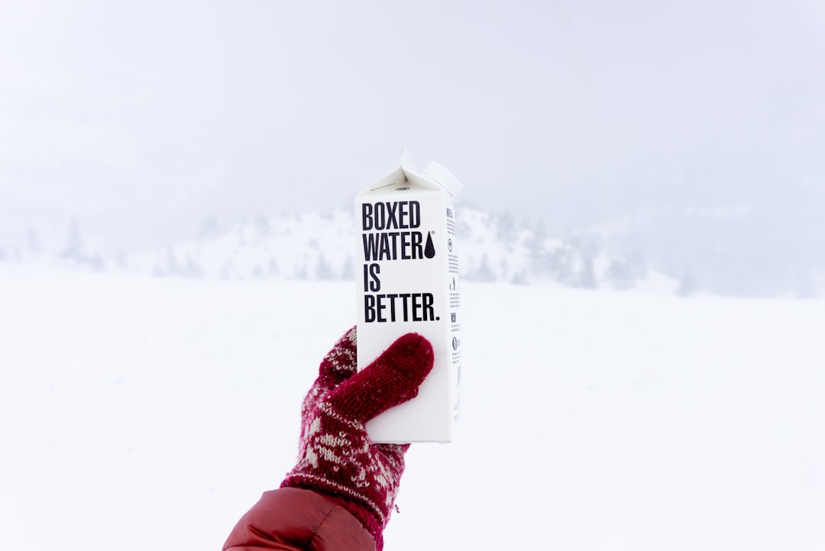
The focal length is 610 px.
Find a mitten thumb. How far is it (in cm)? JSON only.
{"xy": [385, 380], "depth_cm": 47.9}
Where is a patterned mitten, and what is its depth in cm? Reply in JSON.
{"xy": [347, 433], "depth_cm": 48.7}
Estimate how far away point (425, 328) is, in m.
0.500
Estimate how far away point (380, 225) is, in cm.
50.2
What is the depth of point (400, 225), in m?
0.500
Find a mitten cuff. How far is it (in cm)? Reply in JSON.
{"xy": [341, 501], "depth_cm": 47.7}
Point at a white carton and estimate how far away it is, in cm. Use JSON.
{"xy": [412, 291], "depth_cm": 49.9}
